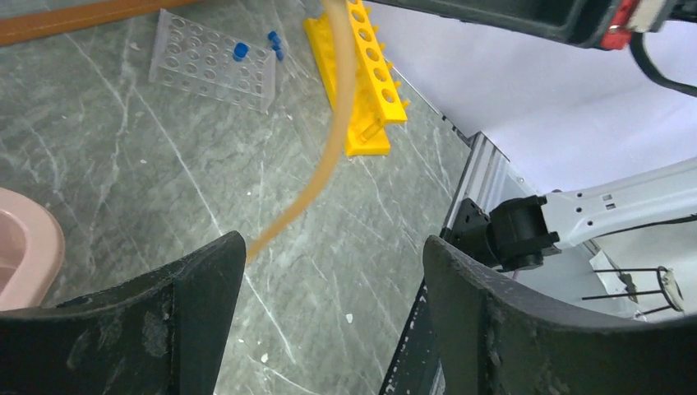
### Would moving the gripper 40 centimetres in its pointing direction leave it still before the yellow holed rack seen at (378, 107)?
no

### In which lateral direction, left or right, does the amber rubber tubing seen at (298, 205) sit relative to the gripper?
left

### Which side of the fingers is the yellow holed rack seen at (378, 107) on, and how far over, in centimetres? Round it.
About 4 centimetres to the right.

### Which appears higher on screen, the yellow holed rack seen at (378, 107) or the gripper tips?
In the picture, the yellow holed rack seen at (378, 107) appears higher than the gripper tips.

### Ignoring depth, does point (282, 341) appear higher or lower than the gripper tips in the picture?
Point (282, 341) is lower in the picture.

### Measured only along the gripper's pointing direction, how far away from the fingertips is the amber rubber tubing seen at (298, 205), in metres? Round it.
0.17 metres in the pointing direction.

